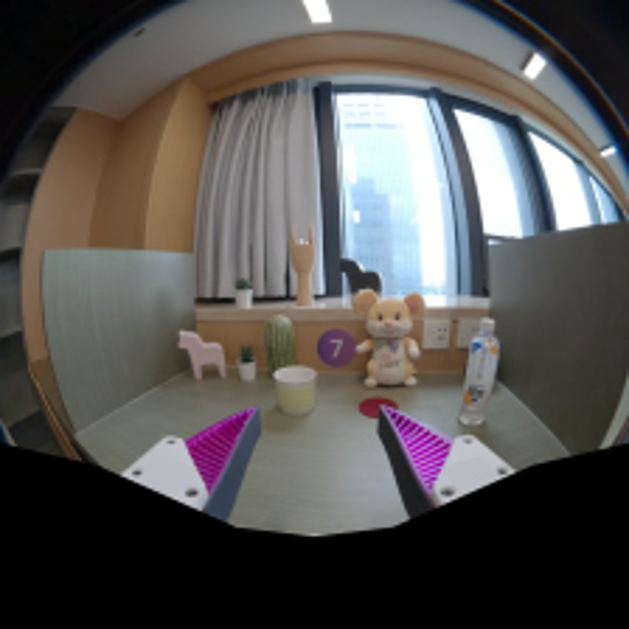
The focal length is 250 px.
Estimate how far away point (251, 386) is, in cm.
65.5
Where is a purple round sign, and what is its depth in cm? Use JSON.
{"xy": [338, 349], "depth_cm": 73.1}
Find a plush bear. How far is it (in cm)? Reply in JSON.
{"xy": [388, 318], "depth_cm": 59.9}
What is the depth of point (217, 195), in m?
1.009
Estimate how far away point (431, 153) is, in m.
1.151
